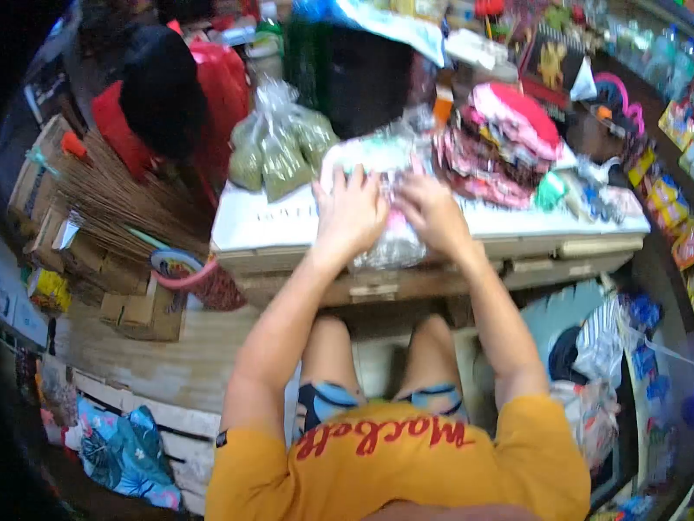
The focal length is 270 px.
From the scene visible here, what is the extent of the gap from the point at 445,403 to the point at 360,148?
520 millimetres

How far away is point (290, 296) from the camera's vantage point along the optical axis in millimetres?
309

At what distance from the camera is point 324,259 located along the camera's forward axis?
1.024 feet

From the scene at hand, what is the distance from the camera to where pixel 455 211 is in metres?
0.319

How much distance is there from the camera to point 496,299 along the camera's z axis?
0.303 metres

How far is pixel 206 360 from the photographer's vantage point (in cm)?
84.7

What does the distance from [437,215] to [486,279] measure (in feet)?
0.347

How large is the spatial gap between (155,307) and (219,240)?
874 mm

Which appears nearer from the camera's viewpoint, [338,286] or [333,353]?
[338,286]

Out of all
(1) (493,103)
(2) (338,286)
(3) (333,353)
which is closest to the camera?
(1) (493,103)

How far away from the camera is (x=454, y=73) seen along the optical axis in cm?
40.9

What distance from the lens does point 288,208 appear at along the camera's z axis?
384 mm

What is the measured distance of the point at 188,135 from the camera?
0.679 m

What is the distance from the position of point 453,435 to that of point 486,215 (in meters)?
0.329

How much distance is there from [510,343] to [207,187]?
2.721 ft

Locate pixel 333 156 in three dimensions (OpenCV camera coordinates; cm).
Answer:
(-2.6, -16.4, 40.3)

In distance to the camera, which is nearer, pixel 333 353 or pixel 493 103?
pixel 493 103

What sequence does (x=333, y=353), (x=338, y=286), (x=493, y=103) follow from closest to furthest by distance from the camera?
(x=493, y=103) < (x=338, y=286) < (x=333, y=353)

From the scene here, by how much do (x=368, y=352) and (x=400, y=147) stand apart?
31.51 inches

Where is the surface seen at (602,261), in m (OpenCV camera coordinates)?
(0.632, 0.005, 0.435)

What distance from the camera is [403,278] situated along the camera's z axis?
44.5 cm

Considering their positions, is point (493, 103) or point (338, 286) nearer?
point (493, 103)

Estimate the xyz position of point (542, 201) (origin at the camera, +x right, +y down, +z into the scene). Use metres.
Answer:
(0.348, -0.108, 0.376)
